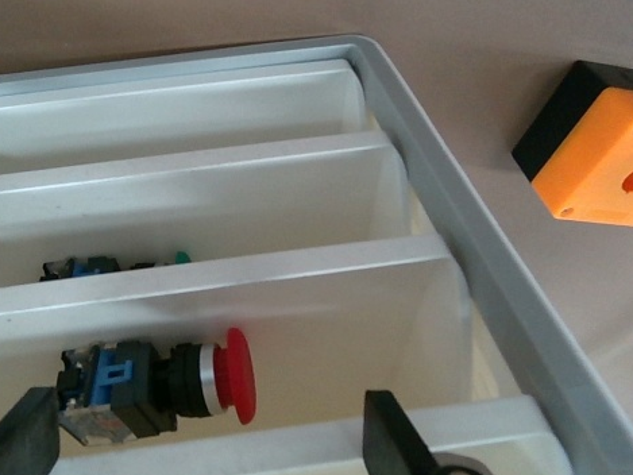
How much does the wrist need to advance for the fingertips to be even with the red-capped push-button at column 162, row 381? (Unit: metres) 0.044 m.
Looking at the image, does the red-capped push-button at column 162, row 381 sit to the right of the end effector? (yes/no) No.
